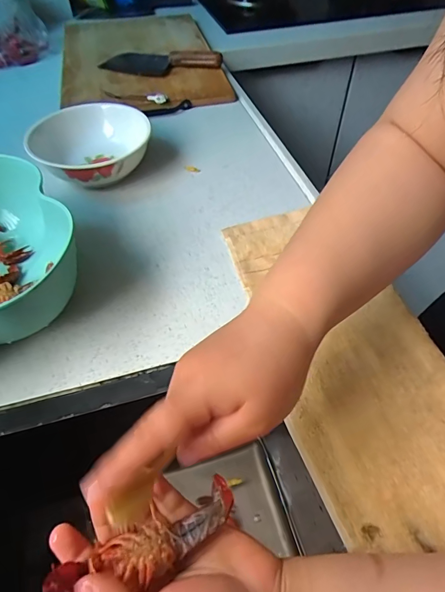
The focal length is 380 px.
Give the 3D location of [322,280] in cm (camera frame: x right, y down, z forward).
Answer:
(5.9, -0.9, 22.7)

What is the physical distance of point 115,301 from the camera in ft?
1.332

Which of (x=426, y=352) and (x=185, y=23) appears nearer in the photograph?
(x=426, y=352)

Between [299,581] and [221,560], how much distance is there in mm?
44

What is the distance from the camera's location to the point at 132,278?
426 millimetres

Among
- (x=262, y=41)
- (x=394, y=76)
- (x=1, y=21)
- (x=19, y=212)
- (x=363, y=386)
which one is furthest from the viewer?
(x=394, y=76)

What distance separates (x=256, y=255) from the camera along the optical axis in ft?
1.452

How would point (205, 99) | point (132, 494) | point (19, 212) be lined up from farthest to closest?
1. point (205, 99)
2. point (19, 212)
3. point (132, 494)

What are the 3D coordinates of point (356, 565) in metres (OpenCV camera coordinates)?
(0.076, 0.153, 0.217)

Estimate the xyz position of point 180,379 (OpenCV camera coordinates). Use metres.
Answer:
(-0.023, 0.046, 0.210)

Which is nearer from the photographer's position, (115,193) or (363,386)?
(363,386)

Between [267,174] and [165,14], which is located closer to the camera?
[267,174]

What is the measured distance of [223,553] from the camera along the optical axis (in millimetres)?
219

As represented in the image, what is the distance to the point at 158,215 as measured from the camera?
49.3cm

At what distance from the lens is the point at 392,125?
28.3 centimetres

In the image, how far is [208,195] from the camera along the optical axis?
20.57 inches

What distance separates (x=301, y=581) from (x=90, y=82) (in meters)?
0.788

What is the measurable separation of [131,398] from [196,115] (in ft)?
1.707

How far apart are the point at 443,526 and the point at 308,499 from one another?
0.610ft

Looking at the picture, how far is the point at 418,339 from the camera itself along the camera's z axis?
36.4cm

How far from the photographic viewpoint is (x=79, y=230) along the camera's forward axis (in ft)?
1.502

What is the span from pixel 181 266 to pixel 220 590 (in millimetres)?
308

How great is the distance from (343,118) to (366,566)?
113.4cm
